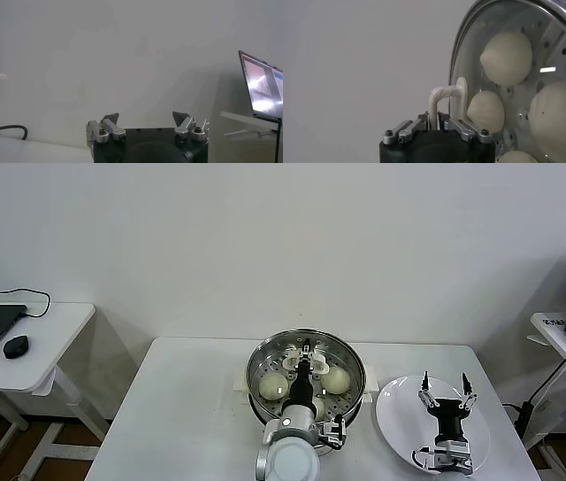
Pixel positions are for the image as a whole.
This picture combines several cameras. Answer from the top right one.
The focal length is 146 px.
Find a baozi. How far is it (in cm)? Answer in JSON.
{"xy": [507, 57], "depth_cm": 19.8}
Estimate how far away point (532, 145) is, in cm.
19.8
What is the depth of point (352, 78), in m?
0.467
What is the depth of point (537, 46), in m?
0.188
